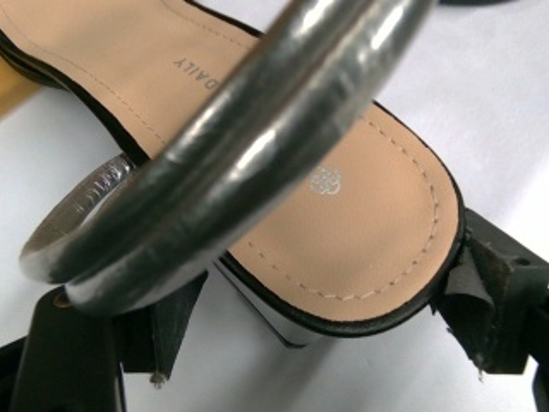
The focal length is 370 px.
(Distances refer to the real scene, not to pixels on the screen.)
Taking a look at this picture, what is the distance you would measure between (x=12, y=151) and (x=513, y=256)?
6.60 inches

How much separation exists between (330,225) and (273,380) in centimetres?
7.1

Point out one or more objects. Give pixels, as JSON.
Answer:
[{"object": "silver strap", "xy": [242, 146]}]

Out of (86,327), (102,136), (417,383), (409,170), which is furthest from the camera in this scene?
(102,136)

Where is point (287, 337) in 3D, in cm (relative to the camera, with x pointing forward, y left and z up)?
(12.6, -0.4, -4.4)

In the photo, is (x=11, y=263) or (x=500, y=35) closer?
(x=11, y=263)

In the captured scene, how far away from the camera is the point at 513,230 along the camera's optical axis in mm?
140

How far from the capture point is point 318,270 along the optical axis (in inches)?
2.87

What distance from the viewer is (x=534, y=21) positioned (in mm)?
174

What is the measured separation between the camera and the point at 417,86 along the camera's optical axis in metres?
0.160

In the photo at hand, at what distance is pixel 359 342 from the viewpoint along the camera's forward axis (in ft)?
0.414

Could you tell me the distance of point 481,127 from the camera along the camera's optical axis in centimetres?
15.4

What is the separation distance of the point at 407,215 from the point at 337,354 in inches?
2.67

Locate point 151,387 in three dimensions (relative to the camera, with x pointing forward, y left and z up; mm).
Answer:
(117, 39, -57)

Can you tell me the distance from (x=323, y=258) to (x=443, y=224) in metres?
0.026

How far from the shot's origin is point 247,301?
0.426 feet

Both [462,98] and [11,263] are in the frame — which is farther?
[462,98]

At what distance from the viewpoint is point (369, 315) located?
0.069m
